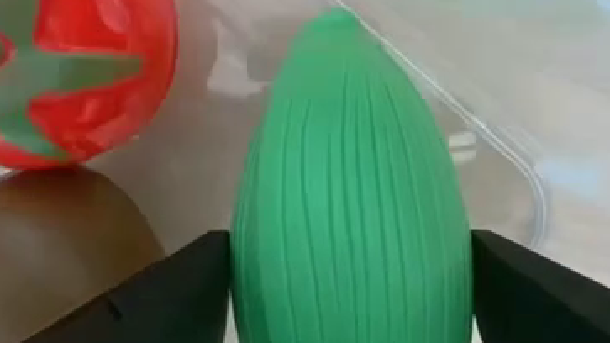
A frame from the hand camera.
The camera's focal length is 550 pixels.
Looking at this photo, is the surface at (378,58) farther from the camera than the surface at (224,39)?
nope

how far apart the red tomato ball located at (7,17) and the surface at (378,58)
~2.6 inches

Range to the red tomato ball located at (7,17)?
~3.5 inches

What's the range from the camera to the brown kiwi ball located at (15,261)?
~3.9 inches

